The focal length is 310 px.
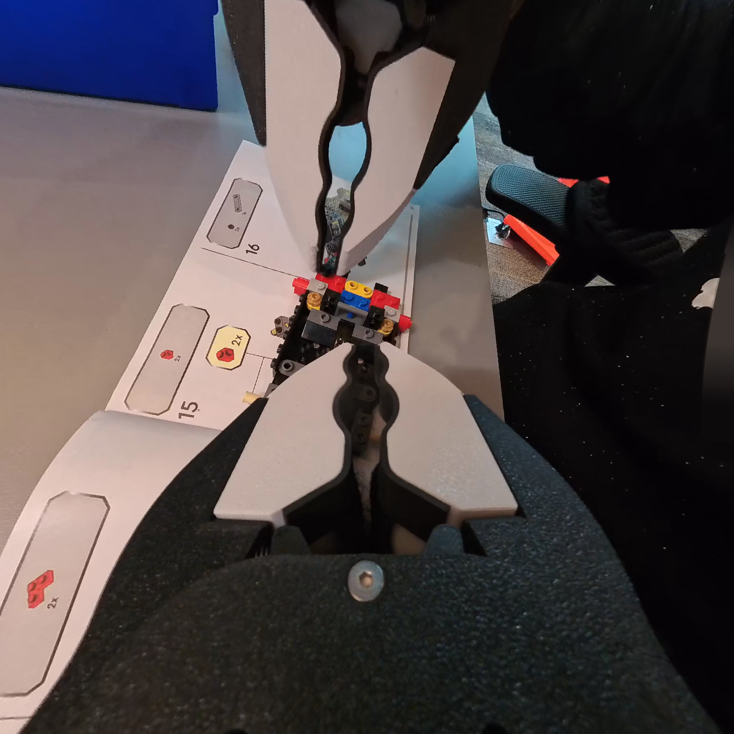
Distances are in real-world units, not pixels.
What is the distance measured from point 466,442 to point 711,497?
0.149 meters

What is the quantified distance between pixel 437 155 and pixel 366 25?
5.1 centimetres

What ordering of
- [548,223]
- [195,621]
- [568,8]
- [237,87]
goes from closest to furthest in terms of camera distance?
[195,621] → [568,8] → [237,87] → [548,223]

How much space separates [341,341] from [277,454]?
0.089 meters

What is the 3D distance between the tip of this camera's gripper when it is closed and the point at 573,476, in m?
0.148

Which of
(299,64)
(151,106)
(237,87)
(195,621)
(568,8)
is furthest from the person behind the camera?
(237,87)

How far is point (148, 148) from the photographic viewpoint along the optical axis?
0.184m

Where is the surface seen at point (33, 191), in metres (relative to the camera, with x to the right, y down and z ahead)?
(-0.167, -0.088, 0.154)

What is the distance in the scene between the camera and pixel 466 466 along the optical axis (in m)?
0.073

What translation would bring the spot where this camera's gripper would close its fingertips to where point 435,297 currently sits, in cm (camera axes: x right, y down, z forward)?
(4.5, -3.7, 5.8)

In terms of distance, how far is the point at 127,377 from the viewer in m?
0.133

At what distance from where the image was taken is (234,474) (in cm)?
7.2

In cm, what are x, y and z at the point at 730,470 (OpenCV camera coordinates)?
(16.0, 4.6, 13.6)

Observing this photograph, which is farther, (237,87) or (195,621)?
(237,87)

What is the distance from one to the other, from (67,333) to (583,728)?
0.193 metres

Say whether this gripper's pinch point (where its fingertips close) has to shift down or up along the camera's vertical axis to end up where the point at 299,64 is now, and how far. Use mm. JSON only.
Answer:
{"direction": "up", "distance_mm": 95}

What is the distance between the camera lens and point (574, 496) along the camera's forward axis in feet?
0.217

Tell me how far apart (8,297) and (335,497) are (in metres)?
0.171

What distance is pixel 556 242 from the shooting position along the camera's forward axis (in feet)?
1.190

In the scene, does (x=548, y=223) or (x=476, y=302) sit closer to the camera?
(x=476, y=302)

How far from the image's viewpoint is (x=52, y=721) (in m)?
0.040

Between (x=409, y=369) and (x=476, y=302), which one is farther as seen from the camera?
(x=476, y=302)

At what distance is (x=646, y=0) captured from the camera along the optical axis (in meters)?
0.172

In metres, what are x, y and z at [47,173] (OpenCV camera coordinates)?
(-0.166, -0.101, 0.160)

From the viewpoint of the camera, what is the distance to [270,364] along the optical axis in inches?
5.99

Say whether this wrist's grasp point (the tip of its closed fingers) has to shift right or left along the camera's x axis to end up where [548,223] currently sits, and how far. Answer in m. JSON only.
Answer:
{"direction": "right", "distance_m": 0.205}

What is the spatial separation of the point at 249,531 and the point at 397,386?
0.188 feet
